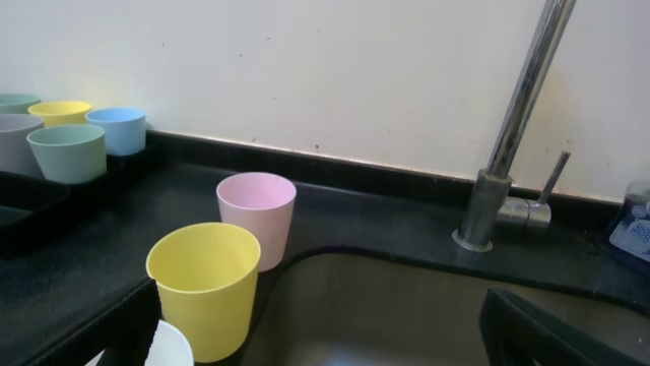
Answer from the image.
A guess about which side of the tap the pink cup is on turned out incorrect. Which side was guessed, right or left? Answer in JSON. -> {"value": "right"}
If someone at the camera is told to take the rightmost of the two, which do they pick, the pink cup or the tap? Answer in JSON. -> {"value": "the tap"}
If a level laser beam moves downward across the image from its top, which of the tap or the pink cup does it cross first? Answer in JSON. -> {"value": "the tap"}
